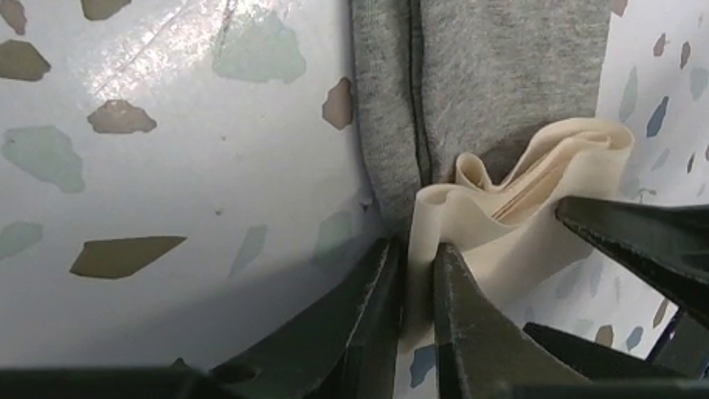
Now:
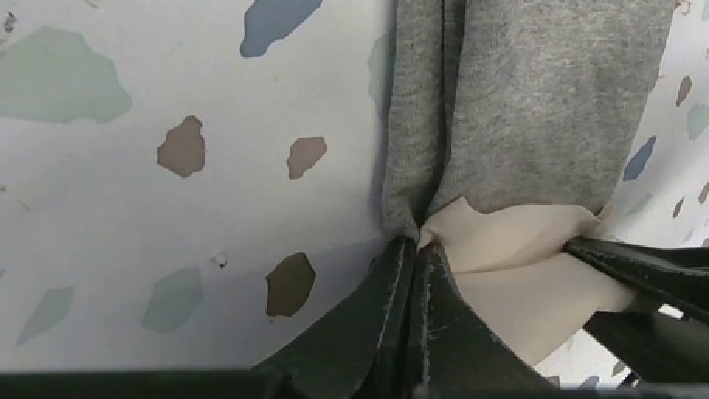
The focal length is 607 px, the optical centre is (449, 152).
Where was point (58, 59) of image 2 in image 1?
[260, 31]
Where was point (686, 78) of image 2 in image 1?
[685, 44]
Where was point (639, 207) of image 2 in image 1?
[661, 162]
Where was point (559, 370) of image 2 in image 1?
[606, 318]
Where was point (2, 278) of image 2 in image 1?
[220, 216]
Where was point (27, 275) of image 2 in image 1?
[236, 214]
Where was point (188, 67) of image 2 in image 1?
[342, 37]
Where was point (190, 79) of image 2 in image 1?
[343, 47]
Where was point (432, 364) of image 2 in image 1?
on the gripper
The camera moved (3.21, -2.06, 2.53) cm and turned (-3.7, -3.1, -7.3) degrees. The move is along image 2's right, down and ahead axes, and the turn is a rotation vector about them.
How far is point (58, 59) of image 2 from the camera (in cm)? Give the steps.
In image 1: (260, 31)
Lens distortion: small
Without the rotation = (260, 31) rotated by (3.7, 3.1, 7.3) degrees = (312, -29)
Disparity in x = 312 - 58 = 254 px
Pixels from centre = 312 - 449 = -137 px
Depth = (focal length * move right - pixels from centre * move ahead) / disparity = (607 * 3.21 - (-137) * 2.53) / 254 = (1948.47 - (-346.61)) / 254 = 2295.08 / 254 = 9.0 cm
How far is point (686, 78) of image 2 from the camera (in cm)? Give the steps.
In image 1: (685, 44)
Lens distortion: small
Without the rotation = (685, 44) rotated by (3.7, 3.1, 7.3) degrees = (742, 34)
Disparity in x = 742 - 686 = 56 px
Pixels from centre = 742 - 449 = 293 px
Depth = (focal length * move right - pixels from centre * move ahead) / disparity = (607 * 3.21 - 293 * 2.53) / 56 = (1948.47 - 741.29) / 56 = 1207.18 / 56 = 21.6 cm
